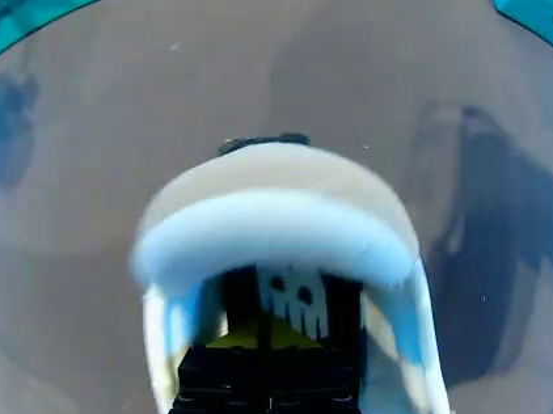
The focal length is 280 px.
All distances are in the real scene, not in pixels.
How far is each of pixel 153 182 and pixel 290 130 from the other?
0.086 m

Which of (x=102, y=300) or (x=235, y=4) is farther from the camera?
(x=235, y=4)

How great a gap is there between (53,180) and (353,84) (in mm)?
221

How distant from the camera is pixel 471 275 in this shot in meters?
0.146

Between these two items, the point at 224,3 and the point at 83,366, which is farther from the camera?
the point at 224,3

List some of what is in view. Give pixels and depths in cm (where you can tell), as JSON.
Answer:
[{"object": "padded heel collar", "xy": [274, 224]}, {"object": "tongue", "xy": [294, 295], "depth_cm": 11.0}]

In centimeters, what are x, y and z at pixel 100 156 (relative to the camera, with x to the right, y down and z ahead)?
(-11.8, -3.5, 15.6)

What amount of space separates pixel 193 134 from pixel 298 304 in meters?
0.113

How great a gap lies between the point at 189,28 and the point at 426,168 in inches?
7.50

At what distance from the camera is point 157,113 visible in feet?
0.519

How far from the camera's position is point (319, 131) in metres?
0.156

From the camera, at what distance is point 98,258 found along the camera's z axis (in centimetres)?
14.9

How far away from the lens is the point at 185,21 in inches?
6.57

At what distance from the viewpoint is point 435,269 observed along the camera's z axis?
14.7 centimetres

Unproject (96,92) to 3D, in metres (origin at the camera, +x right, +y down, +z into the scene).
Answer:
(-0.133, -0.088, 0.162)

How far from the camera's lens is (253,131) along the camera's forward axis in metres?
0.156

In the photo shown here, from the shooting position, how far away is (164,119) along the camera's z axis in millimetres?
158
